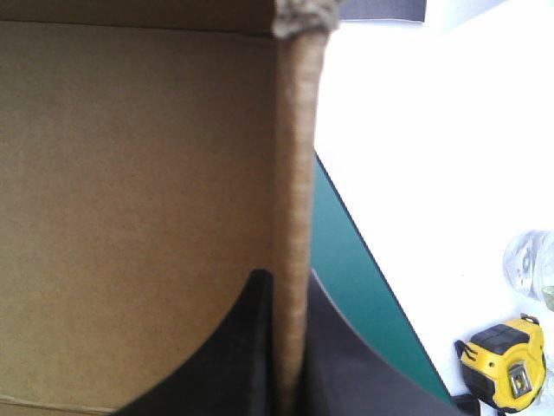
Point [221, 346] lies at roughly 8.0 cm from the camera.
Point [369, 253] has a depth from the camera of 29.5 cm.
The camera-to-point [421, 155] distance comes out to 39.5 cm.
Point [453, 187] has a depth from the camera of 40.3 cm.
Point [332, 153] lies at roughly 38.5 cm from the camera.
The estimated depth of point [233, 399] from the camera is 6.2 cm.
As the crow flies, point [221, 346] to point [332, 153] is 31.6 cm.
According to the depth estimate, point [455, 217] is 40.3 cm from the camera.
